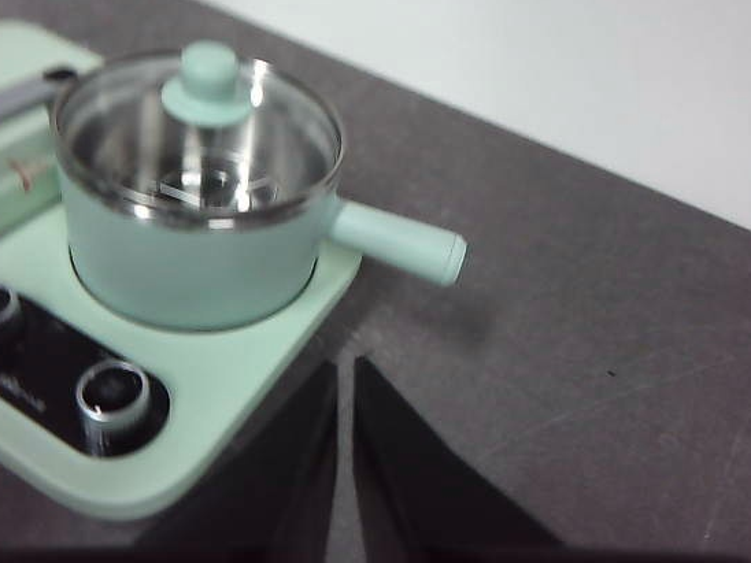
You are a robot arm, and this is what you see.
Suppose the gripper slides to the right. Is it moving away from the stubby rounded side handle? Nope.
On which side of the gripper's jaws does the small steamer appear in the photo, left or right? Left.
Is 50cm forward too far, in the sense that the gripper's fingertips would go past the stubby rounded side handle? Yep.
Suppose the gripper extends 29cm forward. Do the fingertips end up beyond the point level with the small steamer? Yep.
